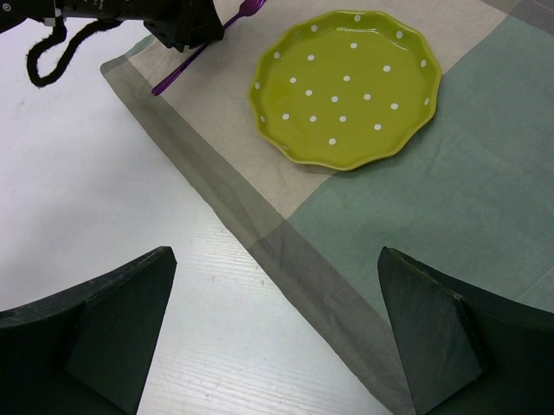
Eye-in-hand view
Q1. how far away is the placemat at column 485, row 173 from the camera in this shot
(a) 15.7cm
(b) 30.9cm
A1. b

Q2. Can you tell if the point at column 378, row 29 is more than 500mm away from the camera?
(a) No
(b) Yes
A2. a

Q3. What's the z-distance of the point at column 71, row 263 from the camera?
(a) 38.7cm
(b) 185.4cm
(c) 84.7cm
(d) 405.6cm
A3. a

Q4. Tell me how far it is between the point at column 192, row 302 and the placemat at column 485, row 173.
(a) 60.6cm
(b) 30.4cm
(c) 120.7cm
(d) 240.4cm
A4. b

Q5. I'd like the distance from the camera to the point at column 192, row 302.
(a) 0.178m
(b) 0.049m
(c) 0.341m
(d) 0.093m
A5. c

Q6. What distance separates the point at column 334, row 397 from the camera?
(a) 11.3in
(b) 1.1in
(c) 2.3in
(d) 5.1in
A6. a

